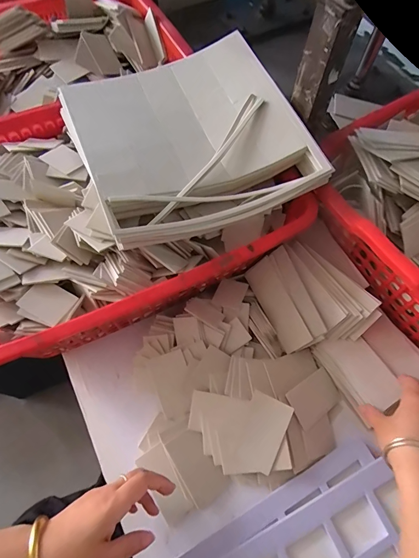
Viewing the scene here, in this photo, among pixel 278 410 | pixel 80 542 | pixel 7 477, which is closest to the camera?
pixel 80 542

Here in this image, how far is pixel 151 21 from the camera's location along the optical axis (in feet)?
2.161

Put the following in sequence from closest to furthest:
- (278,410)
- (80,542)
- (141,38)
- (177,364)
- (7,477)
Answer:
(80,542), (278,410), (177,364), (141,38), (7,477)

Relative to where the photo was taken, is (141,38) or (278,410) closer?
(278,410)

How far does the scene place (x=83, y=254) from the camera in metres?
0.419

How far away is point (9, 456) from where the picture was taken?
1.116 meters

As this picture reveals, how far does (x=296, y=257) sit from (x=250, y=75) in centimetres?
26.2

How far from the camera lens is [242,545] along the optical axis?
1.324 feet

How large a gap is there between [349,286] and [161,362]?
28.4 cm

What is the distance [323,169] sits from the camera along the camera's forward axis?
0.417 m

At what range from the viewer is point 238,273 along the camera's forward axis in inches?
21.24

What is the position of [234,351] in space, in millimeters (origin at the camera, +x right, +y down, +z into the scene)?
(36, 106, 496)

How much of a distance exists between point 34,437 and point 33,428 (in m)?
0.031

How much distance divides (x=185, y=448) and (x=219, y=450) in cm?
4.6

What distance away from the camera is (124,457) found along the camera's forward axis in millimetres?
458

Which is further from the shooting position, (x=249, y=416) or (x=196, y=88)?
(x=196, y=88)

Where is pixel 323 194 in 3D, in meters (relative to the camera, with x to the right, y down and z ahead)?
(0.152, -0.113, 0.453)

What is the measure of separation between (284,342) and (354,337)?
0.097 m

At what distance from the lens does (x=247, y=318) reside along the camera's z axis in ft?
1.648

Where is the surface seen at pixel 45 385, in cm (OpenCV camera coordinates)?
(-56.2, 36.5, 116.1)

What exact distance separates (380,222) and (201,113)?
28.9cm

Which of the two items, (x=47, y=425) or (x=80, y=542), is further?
(x=47, y=425)

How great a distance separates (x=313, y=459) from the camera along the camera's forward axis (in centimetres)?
44.9
